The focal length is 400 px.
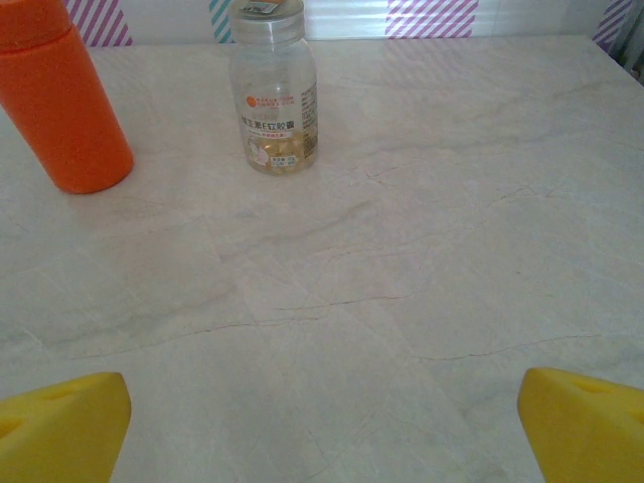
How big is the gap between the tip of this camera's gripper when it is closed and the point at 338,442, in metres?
0.07

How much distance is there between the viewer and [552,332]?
0.595 ft

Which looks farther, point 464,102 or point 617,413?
point 464,102

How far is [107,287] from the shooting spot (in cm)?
20.4

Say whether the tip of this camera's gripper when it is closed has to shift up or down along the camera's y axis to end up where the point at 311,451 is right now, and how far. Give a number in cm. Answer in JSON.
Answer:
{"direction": "down", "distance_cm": 4.5}

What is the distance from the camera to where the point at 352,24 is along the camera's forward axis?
39.8cm

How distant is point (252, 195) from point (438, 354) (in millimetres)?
144

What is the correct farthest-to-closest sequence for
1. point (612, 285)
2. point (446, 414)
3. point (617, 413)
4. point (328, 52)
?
1. point (328, 52)
2. point (612, 285)
3. point (446, 414)
4. point (617, 413)

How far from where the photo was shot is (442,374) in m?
0.17

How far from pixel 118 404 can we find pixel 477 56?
1.335 ft

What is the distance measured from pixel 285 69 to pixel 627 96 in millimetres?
292

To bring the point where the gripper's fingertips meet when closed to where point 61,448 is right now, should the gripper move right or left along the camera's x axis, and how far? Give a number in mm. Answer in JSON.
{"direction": "left", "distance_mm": 47}

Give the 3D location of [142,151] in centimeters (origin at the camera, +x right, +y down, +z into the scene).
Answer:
(-12.6, -6.6, 28.4)

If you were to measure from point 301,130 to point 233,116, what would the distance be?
9.7 cm

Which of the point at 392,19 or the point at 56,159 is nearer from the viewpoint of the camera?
the point at 56,159

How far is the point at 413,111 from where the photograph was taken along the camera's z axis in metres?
0.31

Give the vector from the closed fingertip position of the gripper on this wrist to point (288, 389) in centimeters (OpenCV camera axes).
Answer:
(-1.4, 2.7, 7.4)

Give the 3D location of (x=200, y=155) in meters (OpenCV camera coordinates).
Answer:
(-0.082, -0.062, 0.279)

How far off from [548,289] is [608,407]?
143 mm

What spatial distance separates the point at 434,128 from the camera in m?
0.29

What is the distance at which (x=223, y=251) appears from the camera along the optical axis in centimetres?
21.9

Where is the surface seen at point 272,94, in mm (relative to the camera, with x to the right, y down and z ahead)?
(-25, -82, 219)

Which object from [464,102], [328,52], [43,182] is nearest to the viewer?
[43,182]

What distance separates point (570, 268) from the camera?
0.21 m

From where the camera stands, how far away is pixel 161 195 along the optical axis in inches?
9.90

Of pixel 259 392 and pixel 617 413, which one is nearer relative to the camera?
pixel 617 413

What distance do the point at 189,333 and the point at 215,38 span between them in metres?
0.34
